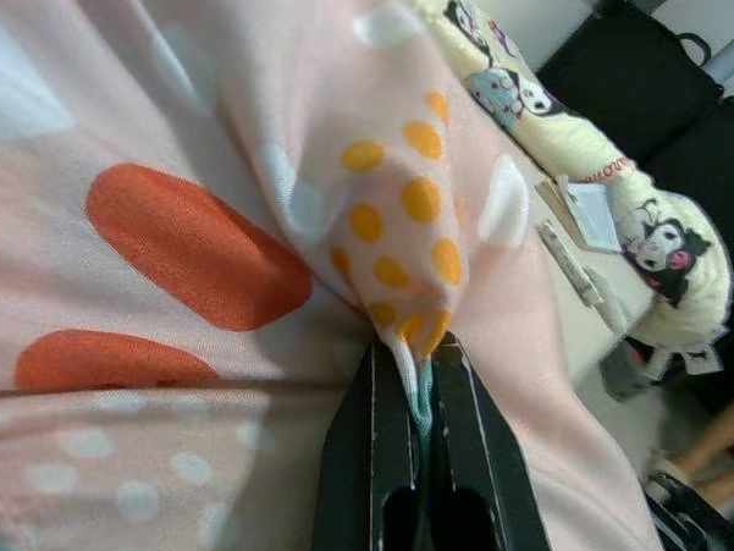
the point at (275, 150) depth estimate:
90 mm.
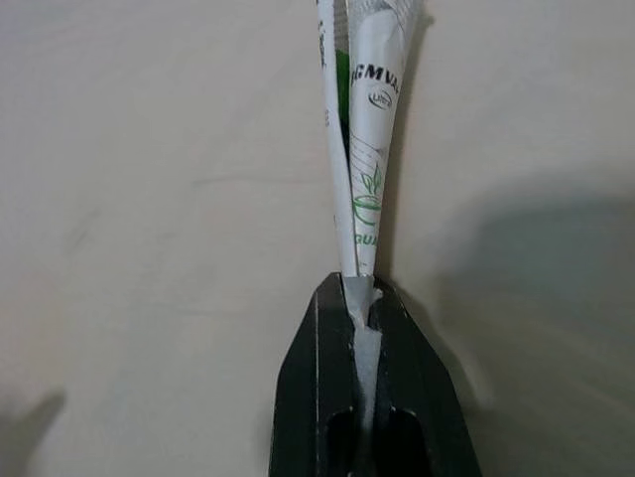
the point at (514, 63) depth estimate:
106 mm.
